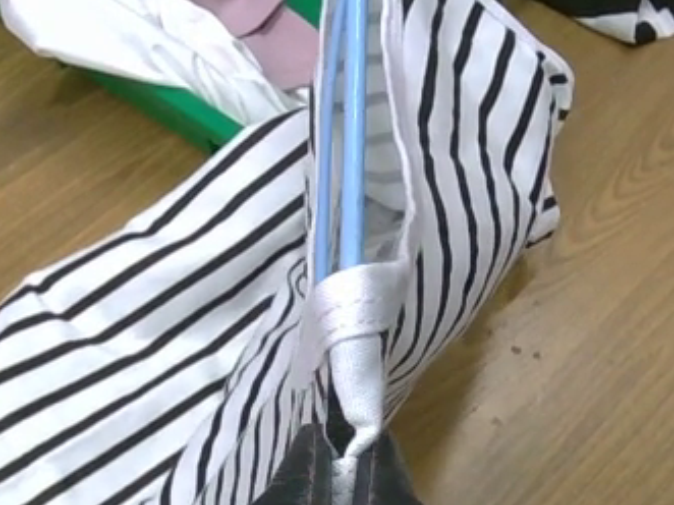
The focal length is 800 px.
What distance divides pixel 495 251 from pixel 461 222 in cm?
2.8

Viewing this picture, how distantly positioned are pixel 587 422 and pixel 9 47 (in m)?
0.41

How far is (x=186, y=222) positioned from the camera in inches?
15.42

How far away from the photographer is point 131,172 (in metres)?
0.47

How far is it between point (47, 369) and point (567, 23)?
0.38m

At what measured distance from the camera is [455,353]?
0.41m

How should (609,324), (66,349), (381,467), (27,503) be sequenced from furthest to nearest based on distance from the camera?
(609,324), (66,349), (27,503), (381,467)

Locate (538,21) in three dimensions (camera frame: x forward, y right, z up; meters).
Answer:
(0.520, 0.129, 0.146)

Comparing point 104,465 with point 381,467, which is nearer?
point 381,467

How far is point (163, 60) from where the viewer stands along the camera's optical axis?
0.41m

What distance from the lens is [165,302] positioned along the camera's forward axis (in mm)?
389

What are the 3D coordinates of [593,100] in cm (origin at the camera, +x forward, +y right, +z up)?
(48.8, 15.6, 9.1)

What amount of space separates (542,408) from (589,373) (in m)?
0.03

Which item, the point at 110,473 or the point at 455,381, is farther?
the point at 455,381

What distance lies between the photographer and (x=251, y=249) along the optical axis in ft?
1.25

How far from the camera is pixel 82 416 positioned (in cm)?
35.7

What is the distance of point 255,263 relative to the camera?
38.2 cm

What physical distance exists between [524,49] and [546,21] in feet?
0.62

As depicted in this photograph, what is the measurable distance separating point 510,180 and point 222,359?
0.17 m

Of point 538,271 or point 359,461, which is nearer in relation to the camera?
point 359,461

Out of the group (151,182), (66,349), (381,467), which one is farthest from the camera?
(151,182)

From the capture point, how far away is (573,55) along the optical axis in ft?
1.66

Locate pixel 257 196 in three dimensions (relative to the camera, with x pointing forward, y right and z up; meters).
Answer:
(0.383, -0.037, 0.025)
